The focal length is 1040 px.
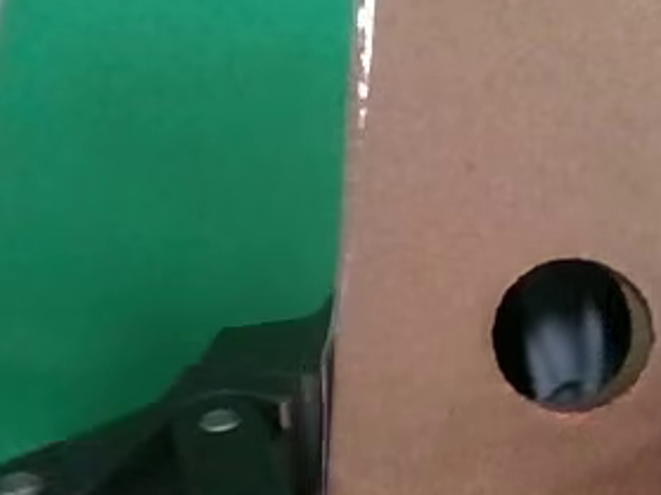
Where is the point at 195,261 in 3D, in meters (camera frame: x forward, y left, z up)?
(0.397, 0.049, -0.005)

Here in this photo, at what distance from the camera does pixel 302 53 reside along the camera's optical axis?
0.392 m

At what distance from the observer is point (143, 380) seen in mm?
400

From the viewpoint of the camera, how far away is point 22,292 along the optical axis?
41.1 centimetres

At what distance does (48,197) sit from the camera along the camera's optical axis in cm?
41.0

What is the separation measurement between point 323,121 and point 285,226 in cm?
4.1

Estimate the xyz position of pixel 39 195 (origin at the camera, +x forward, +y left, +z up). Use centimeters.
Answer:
(41.1, 10.8, 2.0)

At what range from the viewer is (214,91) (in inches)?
15.67

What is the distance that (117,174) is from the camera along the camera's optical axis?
40.4 centimetres

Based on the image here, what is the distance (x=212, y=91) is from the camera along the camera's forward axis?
15.67 inches

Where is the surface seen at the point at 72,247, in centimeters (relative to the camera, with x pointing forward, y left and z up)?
(40.7, 9.6, 0.0)

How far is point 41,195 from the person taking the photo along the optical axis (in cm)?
41.0

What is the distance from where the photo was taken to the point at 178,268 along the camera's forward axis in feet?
1.306
